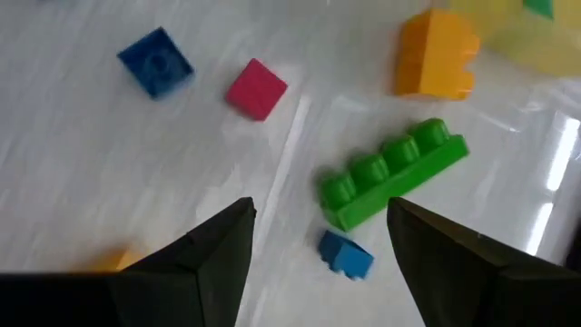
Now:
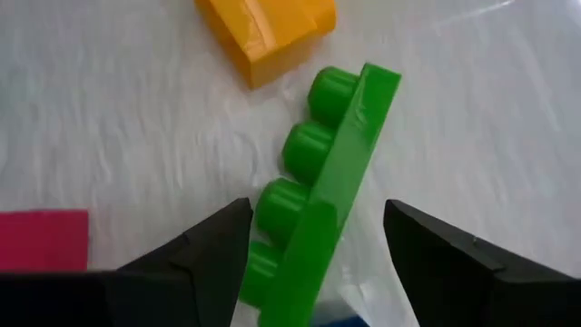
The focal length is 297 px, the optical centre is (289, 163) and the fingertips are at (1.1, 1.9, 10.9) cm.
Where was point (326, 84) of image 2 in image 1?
[433, 129]
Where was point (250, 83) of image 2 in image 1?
[398, 93]
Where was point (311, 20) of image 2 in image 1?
[456, 91]
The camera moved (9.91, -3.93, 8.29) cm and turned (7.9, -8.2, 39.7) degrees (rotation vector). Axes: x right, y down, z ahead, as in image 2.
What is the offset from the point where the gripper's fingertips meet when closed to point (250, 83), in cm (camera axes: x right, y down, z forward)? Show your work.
Match in image 1: (398, 93)
Lens distortion: small
Without the rotation = (398, 93) rotated by (-7.9, 8.2, -39.7) degrees = (381, 62)
Shift in x = 381 - 250 = 131 px
Pixels from centre = 381 - 289 = 92 px
Depth = (focal length × move right - pixels from centre × move ahead) / shift = (297 × 9.91 - 92 × 8.29) / 131 = (2943.27 - 762.68) / 131 = 2180.59 / 131 = 16.6 cm
Right of the camera = (x - centre x) × depth / focal length = (250 - 289) × 16.6 / 297 = -2.2 cm
Down from the camera = (y - centre y) × depth / focal length = (83 - 163) × 16.6 / 297 = -4.5 cm
From the fingertips = (right, down, depth) - fingertips = (-2.2, -4.5, 16.6) - (1.1, 1.9, 10.9) = (-3.3, -6.4, 5.7) cm
Between the fingers? no
